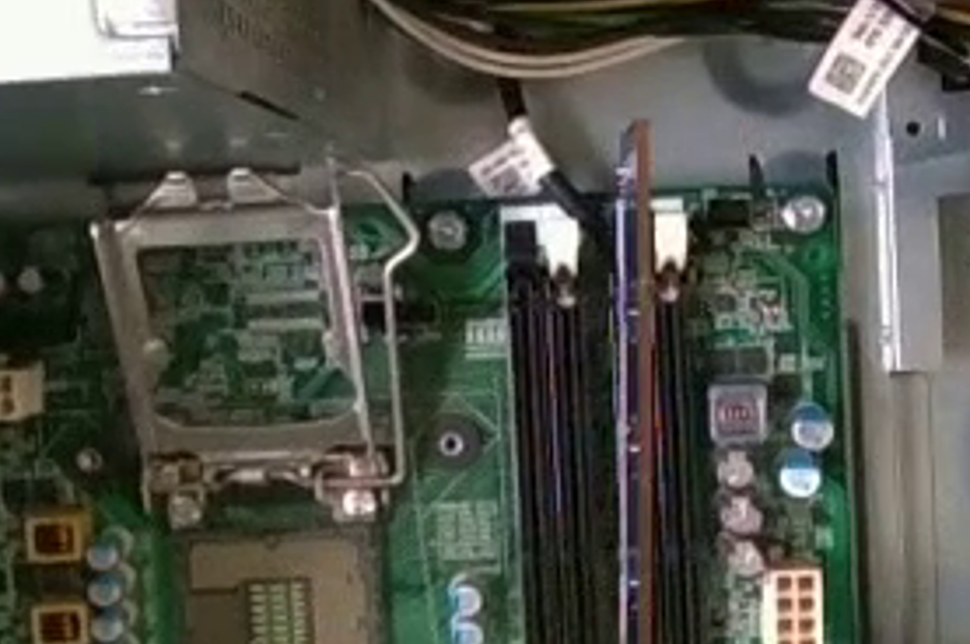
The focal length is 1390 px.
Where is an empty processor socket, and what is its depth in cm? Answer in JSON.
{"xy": [271, 621], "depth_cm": 28.4}
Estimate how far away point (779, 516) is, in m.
0.279
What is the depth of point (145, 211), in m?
0.256
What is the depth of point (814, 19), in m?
0.274
